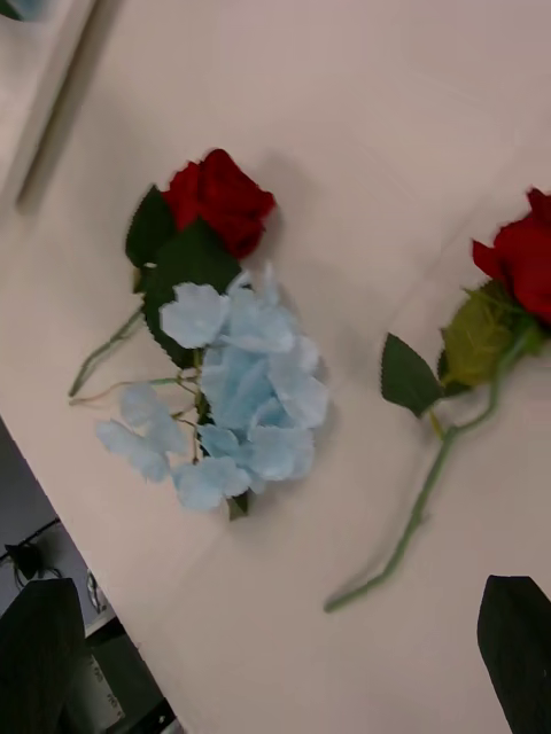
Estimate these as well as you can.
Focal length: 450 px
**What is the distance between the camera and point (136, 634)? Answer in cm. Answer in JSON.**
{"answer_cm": 43.9}

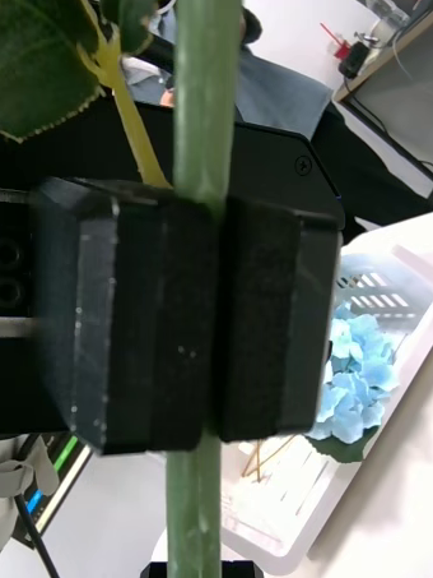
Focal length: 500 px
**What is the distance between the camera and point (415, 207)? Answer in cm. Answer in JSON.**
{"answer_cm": 188.1}

